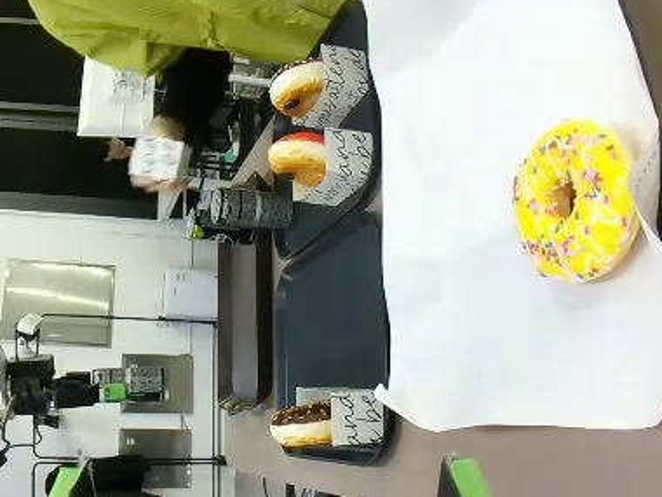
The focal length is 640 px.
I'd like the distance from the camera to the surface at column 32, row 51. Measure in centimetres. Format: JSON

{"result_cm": 401.8}

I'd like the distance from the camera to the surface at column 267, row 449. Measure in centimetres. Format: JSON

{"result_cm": 96.8}

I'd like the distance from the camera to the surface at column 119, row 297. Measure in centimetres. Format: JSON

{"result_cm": 402.2}

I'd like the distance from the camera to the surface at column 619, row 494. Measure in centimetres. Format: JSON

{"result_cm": 33.2}

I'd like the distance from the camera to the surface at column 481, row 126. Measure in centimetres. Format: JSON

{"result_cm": 45.3}

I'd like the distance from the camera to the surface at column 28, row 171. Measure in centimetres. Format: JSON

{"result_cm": 398.6}

